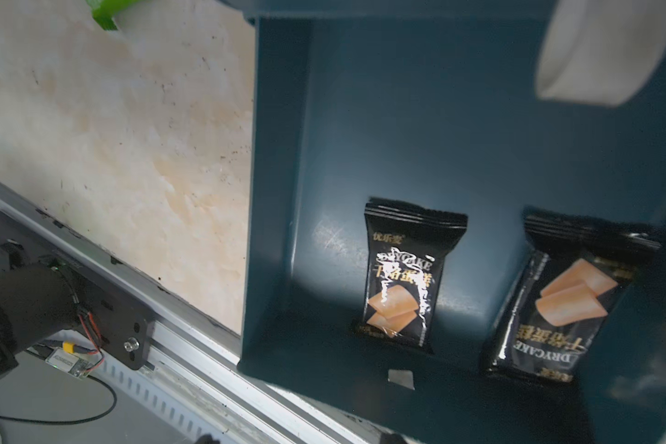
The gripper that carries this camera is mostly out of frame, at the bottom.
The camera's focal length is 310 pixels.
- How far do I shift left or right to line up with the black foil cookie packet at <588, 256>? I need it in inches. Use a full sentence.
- The lateral offset of the black foil cookie packet at <588, 256> from the gripper fingertips is 5.1 inches right.
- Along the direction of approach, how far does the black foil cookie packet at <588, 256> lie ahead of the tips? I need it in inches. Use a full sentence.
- Along where the gripper points, the separation between its tips and the black foil cookie packet at <588, 256> is 2.7 inches.
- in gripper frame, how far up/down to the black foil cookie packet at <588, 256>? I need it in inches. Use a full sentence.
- For the arm to point straight at the black foil cookie packet at <588, 256>, its up/down shift in the tool frame is 0.9 inches up.
